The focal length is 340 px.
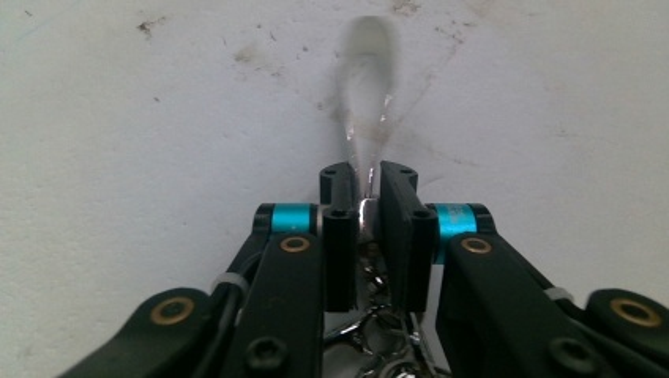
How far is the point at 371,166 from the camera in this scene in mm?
106

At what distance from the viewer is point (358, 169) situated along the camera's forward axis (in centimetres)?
10.5

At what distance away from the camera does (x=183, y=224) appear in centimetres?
11.3

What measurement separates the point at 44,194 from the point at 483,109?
0.531 ft

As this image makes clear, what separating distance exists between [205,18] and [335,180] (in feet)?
0.374

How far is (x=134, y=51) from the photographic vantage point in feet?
0.482

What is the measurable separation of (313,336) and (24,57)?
0.588ft

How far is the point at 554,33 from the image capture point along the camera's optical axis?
14.7cm

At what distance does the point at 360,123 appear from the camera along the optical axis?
5.06 inches

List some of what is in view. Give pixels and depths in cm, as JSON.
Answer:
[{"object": "spoon", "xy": [365, 118], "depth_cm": 12.9}]

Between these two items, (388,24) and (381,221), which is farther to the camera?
(388,24)

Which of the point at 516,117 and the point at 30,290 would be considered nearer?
the point at 30,290

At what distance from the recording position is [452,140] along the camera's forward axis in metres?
0.125

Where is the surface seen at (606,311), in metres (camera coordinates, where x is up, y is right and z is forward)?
(-0.021, 0.046, 0.058)

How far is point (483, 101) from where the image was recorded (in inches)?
5.21

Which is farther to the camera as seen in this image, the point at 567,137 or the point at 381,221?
the point at 567,137

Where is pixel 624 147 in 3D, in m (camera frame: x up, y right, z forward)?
(0.015, 0.104, 0.123)

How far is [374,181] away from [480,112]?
59 millimetres
